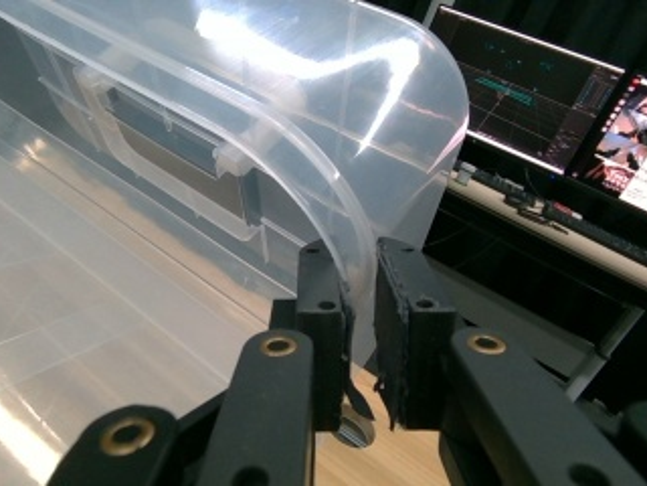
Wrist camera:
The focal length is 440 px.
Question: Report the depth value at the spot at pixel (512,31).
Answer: ~4.6 feet

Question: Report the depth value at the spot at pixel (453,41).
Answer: ~4.9 feet

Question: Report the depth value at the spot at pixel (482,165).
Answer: ~5.1 feet

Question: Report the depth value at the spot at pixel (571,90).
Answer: ~4.5 feet

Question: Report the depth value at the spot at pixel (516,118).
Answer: ~4.8 feet

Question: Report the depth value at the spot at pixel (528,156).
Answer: ~4.8 feet

